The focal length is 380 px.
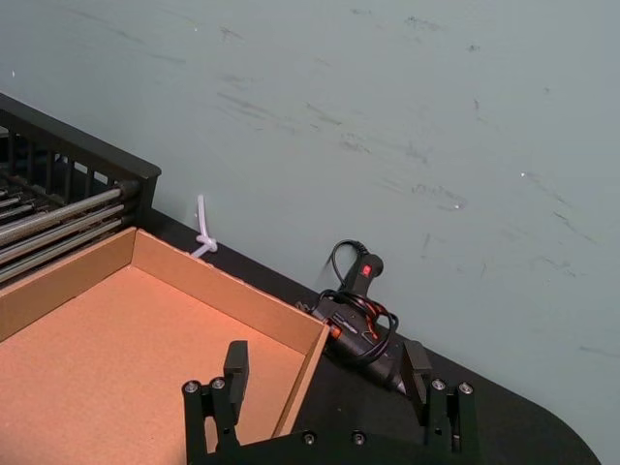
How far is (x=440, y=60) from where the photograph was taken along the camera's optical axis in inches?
12.94

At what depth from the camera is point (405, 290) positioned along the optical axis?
1.350ft

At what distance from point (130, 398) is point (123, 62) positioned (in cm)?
35.8

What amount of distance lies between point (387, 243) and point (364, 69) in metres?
0.17

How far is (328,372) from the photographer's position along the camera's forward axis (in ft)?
1.09

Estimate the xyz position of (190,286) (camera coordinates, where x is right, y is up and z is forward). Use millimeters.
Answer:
(-112, -44, 350)

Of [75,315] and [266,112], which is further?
[266,112]

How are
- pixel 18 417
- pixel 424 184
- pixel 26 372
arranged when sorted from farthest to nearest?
1. pixel 424 184
2. pixel 26 372
3. pixel 18 417

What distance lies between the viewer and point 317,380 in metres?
0.32

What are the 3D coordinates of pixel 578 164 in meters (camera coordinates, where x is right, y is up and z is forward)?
(0.229, 0.064, 0.324)

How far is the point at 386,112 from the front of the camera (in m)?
0.36

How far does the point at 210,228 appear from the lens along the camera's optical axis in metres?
0.46

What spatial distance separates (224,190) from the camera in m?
0.44

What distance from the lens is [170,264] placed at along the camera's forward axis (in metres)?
0.35

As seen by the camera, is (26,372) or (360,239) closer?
(26,372)

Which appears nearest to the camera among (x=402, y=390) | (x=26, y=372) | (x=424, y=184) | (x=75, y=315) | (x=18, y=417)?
(x=18, y=417)

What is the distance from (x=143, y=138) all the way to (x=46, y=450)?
339 mm

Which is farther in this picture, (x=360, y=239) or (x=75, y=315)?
(x=360, y=239)

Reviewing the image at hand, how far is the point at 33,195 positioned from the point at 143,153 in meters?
0.12

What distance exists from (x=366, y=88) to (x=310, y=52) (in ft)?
0.21

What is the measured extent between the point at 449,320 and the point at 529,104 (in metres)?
0.22

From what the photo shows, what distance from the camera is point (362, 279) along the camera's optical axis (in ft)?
1.22

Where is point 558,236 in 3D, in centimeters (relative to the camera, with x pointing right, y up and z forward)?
(22.7, 0.1, 34.9)
